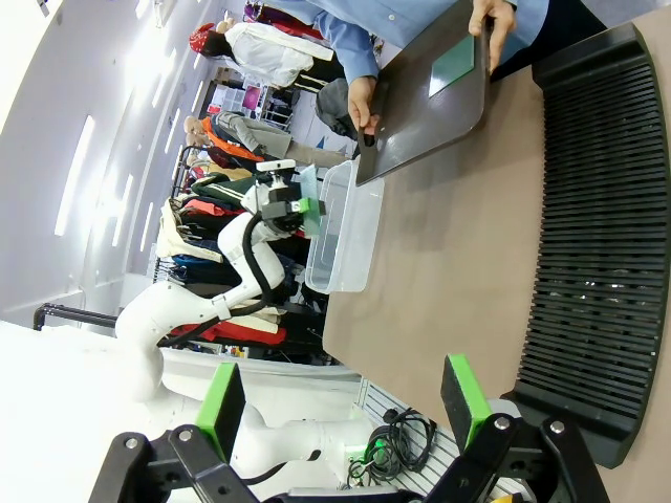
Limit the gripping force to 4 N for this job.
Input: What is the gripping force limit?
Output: The gripping force limit is 4 N.
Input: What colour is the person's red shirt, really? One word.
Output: Blue
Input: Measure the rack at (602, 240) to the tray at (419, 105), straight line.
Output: 0.40 meters
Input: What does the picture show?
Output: A person holds a dark tray with a green item on it beside a tan table, with a white robot arm, a clear plastic bin and racks of clothes nearby.
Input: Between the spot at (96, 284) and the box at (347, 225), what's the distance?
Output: 4.68 meters
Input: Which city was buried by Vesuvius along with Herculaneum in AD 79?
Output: Pompeii was buried by the eruption of Vesuvius in AD 79.
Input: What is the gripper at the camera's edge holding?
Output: Its green-tipped jaws are open and holding nothing.
